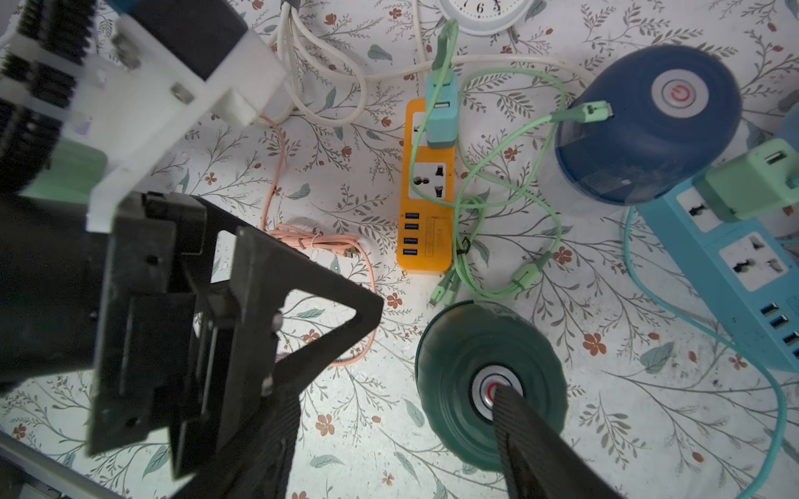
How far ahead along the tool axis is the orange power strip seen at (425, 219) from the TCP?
Around 17.5 centimeters to go.
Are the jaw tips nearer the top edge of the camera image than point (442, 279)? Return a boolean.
False.
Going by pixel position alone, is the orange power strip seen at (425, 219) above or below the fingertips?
In the image, the orange power strip seen at (425, 219) is above the fingertips.
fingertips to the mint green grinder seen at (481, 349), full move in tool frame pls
You'd move 4.6 centimeters to the right, 3.0 centimeters down and 5.2 centimeters forward.
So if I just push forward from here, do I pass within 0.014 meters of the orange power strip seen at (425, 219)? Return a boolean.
false
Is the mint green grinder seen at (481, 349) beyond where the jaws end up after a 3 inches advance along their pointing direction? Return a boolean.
false
